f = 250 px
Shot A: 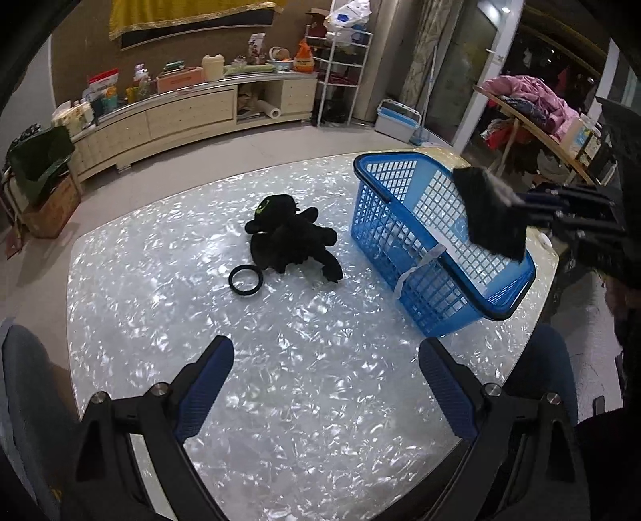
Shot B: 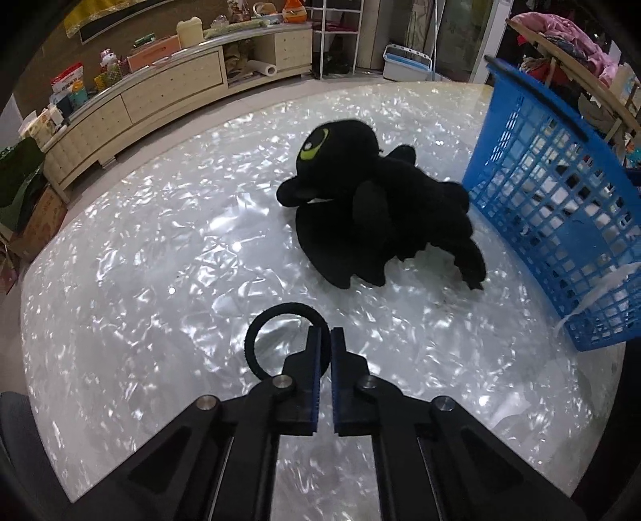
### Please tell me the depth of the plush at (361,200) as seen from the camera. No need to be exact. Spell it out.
One hundred thirty-four millimetres.

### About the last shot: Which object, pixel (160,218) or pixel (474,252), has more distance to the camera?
Pixel (160,218).

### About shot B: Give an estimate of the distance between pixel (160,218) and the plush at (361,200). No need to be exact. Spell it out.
One hundred sixty-two millimetres.

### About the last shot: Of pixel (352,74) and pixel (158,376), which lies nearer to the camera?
Pixel (158,376).

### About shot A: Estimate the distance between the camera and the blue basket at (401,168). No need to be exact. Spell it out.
Three hundred fifty-five millimetres.

